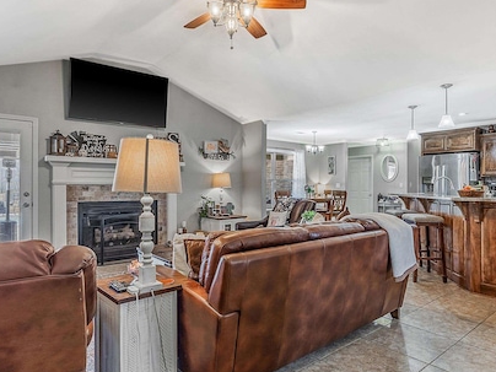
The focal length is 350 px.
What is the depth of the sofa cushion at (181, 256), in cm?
230.7
